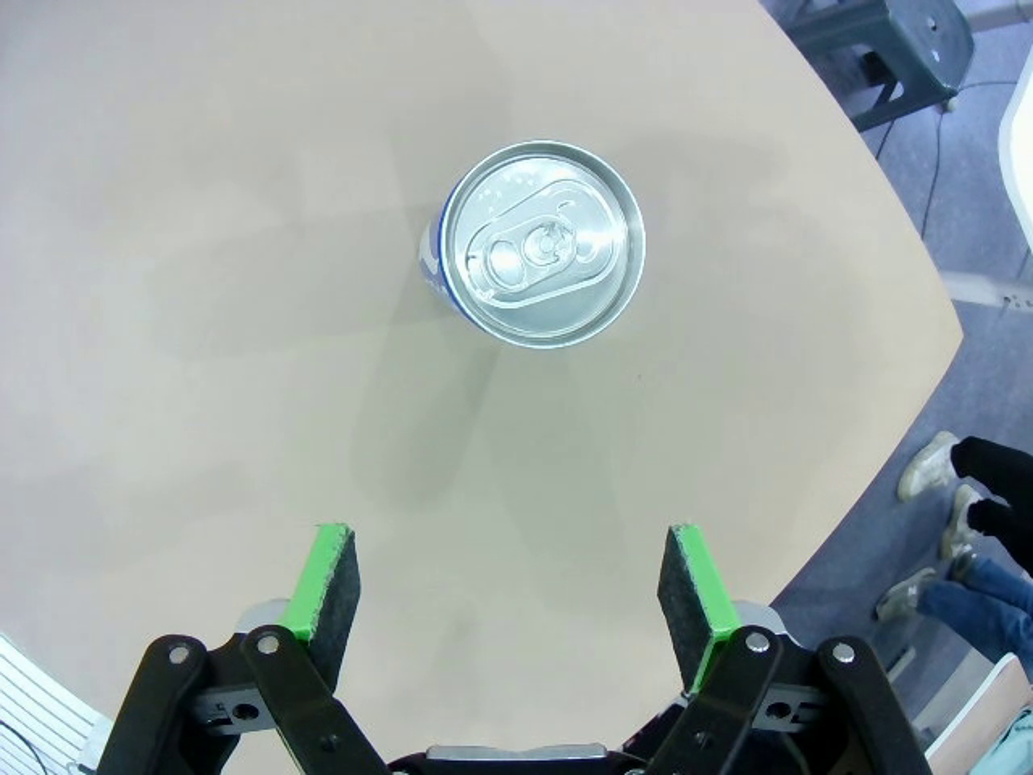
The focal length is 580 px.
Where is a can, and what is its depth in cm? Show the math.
Location: (533, 249)
Opposite edges: (460, 179), (623, 309)
Apparent span = √((623 - 460)² + (309 - 179)²) = 208 px
Physical span ≈ 5.3 cm
Distance = focal length · physical span / apparent span = 580 · 5.3 / 208 = 14.8 cm
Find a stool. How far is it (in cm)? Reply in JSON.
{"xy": [920, 39], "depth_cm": 77.0}
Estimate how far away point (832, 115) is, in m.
0.283
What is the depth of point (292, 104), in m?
0.229
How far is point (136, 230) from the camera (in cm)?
22.5
